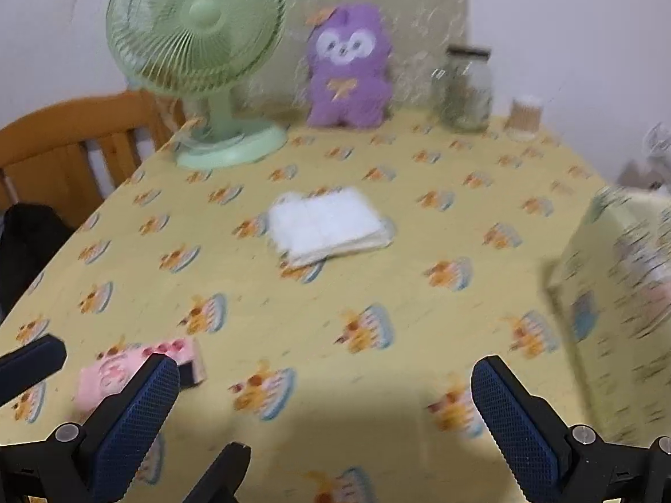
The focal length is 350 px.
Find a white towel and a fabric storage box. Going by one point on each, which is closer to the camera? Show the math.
White towel: pixel (338, 223), depth ~ 29.2 cm
Fabric storage box: pixel (615, 339), depth ~ 14.2 cm
Comparison: 14.2 < 29.2
Answer: fabric storage box
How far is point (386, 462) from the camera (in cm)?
16.0
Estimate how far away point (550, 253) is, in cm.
27.6
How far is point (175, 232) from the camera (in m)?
0.344
